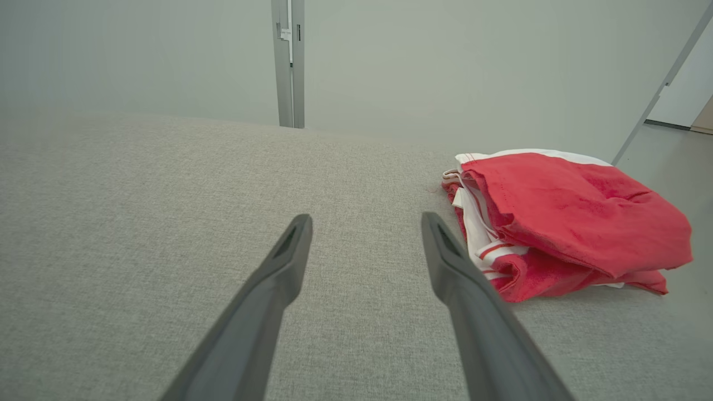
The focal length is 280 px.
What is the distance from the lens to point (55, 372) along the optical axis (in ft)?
0.51

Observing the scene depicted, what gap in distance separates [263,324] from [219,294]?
0.525 feet

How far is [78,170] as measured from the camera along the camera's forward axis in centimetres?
30.0

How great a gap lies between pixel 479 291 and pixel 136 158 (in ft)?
1.31

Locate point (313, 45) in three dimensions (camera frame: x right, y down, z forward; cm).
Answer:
(-10.5, -39.4, 69.8)

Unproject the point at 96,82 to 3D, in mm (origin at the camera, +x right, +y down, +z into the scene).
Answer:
(-739, -336, 755)

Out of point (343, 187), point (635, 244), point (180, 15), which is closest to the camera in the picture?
point (635, 244)

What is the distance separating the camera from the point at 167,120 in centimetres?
45.2

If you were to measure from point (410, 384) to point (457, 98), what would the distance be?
0.74 meters

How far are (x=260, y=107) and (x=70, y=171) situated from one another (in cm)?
54.1

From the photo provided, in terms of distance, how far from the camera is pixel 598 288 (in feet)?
0.80

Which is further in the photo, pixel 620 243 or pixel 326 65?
pixel 326 65

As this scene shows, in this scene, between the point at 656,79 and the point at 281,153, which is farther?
the point at 656,79

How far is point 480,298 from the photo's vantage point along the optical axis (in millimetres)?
71

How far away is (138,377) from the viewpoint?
0.16 meters

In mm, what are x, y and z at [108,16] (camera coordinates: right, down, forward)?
(-621, -464, 658)

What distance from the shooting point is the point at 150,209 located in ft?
0.85

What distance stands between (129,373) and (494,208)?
0.918ft

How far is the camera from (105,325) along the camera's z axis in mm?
176

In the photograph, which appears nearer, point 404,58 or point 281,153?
point 281,153

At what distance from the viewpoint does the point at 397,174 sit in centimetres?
36.3

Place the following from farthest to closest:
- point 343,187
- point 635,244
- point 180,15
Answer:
1. point 180,15
2. point 343,187
3. point 635,244

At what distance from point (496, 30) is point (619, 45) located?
31.8cm
